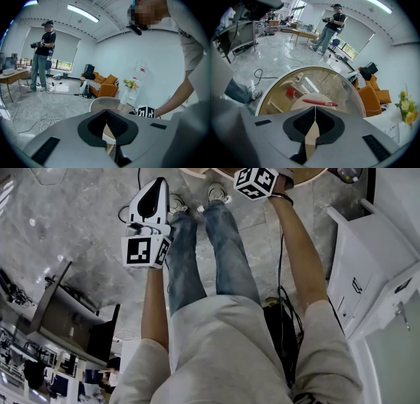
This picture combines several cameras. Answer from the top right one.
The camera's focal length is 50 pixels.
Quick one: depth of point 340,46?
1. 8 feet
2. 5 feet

1.

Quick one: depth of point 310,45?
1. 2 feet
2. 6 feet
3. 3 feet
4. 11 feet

2.

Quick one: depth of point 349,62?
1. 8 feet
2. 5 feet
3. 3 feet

1.

